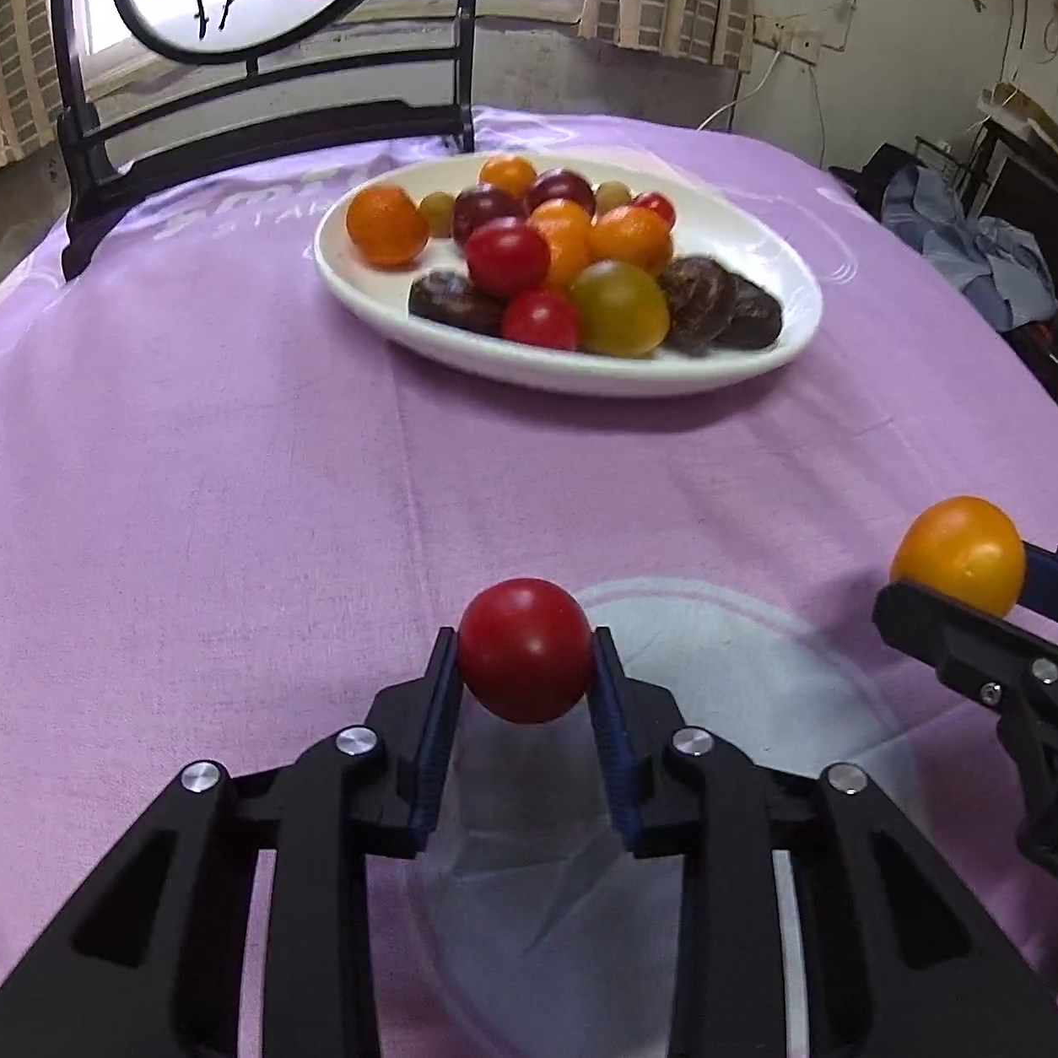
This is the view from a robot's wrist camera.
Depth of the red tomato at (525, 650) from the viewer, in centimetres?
roughly 10.5cm

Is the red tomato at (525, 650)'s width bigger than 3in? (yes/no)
no

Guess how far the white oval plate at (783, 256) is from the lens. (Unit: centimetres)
roughly 23.9cm

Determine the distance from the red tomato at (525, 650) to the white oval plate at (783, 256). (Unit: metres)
roughly 0.264m

